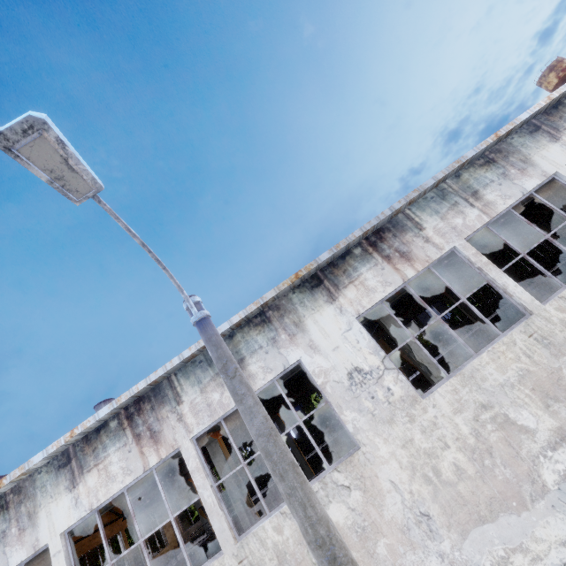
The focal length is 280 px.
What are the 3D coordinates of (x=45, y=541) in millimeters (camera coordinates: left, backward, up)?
(6283, -7488, -6845)

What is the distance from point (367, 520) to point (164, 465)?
7.46 m

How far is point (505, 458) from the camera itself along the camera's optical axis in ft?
21.2

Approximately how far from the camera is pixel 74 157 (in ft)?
9.70

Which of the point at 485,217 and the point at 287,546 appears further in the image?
the point at 485,217

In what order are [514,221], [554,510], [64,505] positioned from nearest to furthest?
[554,510], [64,505], [514,221]

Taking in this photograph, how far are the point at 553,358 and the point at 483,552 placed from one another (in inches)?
183

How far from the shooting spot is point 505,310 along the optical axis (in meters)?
20.9

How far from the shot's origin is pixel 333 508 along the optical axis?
6672 mm

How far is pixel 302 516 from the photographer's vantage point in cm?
301

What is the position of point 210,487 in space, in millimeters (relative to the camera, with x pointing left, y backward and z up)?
(1856, -7289, -5273)

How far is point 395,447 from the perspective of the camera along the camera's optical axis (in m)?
6.89

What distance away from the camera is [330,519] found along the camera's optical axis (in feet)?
10.0

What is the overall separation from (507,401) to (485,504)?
90.9 inches

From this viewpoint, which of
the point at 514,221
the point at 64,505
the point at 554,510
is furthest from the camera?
the point at 514,221

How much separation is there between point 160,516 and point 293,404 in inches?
531

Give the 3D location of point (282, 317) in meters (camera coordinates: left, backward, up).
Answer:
(0.01, -8.60, -1.06)

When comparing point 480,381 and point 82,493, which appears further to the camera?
point 82,493

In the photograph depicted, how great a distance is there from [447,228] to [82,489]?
42.5 feet

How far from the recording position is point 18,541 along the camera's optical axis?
7.61 m

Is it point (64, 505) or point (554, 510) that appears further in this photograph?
point (64, 505)

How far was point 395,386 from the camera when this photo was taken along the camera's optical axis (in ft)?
24.2

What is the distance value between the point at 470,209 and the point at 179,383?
1038 cm
